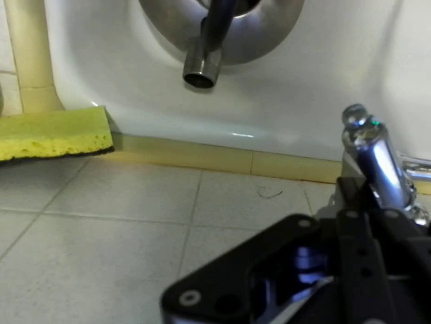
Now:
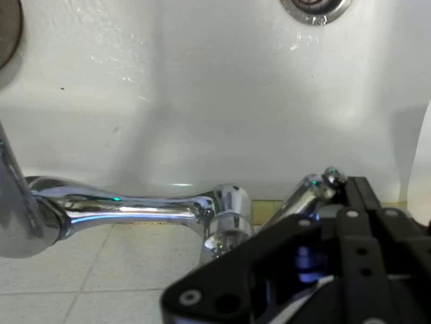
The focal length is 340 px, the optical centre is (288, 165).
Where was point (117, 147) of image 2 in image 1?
hidden
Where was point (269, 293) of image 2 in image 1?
on the gripper
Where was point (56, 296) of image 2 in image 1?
hidden
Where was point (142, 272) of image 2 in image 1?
out of view
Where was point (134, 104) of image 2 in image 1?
[358, 85]
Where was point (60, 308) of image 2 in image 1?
hidden
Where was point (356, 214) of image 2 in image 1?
on the gripper
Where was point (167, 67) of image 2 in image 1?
[394, 54]
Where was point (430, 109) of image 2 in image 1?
out of view
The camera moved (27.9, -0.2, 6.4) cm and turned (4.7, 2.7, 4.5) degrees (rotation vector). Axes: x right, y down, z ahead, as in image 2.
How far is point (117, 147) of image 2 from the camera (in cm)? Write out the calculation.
In image 1: hidden, so can't triangulate
Depth: about 46.2 cm
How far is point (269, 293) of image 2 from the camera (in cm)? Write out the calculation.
In image 1: it moves with the camera, so can't triangulate
Depth: about 10.4 cm
